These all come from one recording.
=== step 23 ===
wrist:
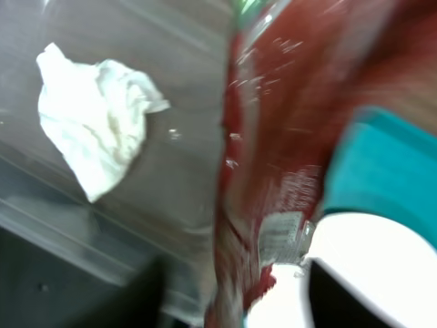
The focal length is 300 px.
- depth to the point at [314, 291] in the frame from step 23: 8cm
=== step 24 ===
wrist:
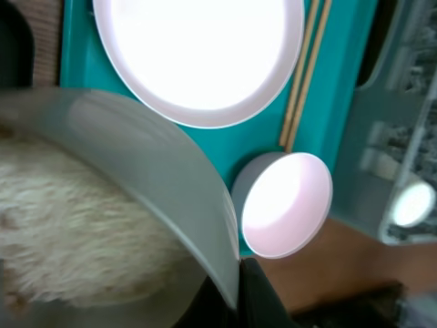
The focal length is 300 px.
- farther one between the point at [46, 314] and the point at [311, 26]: the point at [311, 26]
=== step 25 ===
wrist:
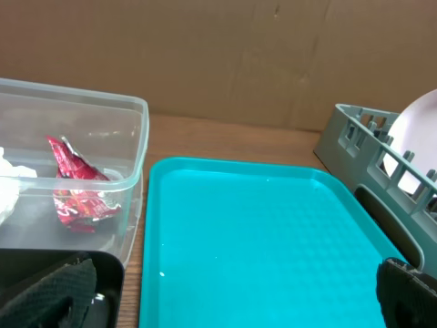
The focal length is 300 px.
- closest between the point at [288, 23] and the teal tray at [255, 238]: the teal tray at [255, 238]
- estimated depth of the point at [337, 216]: 41cm
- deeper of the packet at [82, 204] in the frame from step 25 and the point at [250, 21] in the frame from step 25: the point at [250, 21] in the frame from step 25
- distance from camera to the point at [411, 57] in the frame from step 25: 62cm
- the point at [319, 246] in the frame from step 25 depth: 35cm
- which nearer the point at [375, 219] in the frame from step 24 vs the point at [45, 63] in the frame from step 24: the point at [45, 63] in the frame from step 24
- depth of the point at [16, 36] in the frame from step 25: 50cm
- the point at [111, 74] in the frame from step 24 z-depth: 24cm
